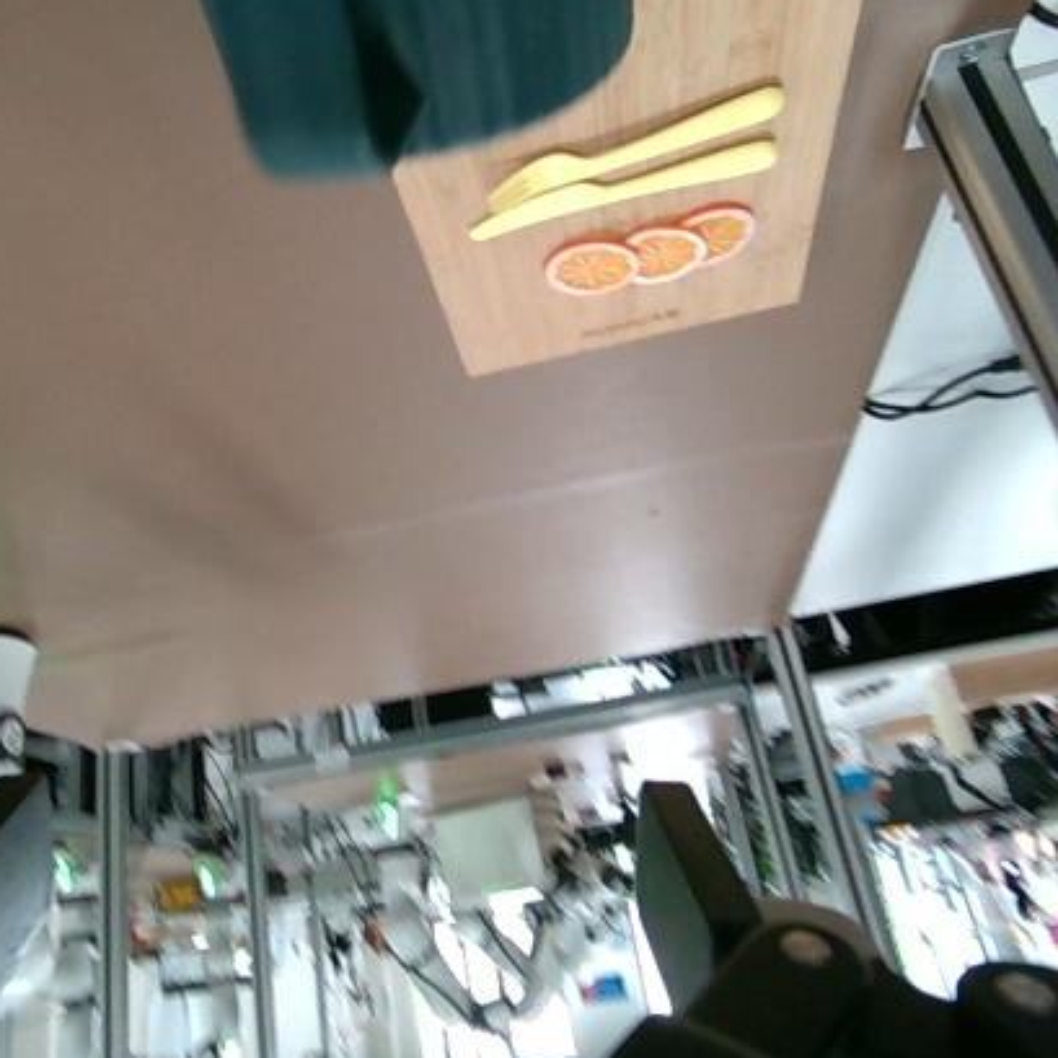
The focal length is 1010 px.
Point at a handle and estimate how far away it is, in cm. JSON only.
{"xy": [751, 109], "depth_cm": 51.9}
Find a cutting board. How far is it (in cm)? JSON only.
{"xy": [746, 6], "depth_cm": 46.5}
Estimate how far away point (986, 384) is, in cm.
91.5
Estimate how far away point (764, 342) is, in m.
0.787
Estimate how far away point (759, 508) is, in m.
1.129
